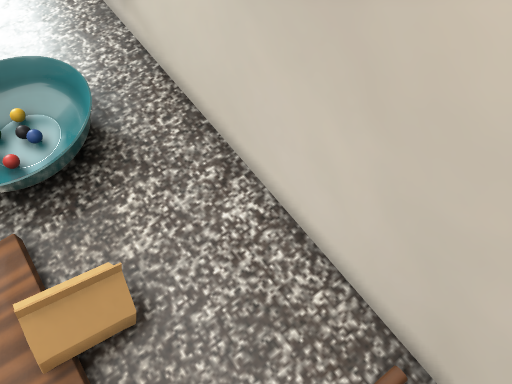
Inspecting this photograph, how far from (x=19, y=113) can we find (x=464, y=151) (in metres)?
0.58

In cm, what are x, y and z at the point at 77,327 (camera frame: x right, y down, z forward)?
(-17.2, 13.1, 39.6)

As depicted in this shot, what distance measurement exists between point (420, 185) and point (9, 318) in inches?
16.95

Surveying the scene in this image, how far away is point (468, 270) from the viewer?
272 millimetres

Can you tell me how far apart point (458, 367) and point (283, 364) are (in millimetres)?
166

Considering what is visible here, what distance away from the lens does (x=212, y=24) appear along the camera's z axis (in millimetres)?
401

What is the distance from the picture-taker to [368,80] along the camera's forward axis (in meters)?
0.25

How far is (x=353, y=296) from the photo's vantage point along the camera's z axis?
462 mm

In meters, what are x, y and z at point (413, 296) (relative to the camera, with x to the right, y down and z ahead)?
(0.137, 0.091, 0.357)

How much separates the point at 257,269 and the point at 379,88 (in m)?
0.29

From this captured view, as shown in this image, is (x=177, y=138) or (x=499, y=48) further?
(x=177, y=138)

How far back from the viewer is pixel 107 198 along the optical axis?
1.751 ft

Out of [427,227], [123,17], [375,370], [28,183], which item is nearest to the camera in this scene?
[427,227]

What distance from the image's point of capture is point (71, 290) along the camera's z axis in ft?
1.27

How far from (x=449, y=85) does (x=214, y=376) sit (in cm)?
35.7

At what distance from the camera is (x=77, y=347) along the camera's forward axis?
403 mm

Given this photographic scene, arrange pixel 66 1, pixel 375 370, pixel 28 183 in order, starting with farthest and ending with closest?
pixel 66 1
pixel 28 183
pixel 375 370

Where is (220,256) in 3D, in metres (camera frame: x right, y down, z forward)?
(-0.042, 0.077, 0.490)

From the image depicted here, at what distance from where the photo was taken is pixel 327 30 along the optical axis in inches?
10.24

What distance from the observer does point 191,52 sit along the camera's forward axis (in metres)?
0.50

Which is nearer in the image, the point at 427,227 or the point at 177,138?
the point at 427,227

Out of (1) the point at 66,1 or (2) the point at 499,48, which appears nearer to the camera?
(2) the point at 499,48

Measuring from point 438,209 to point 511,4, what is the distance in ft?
0.44
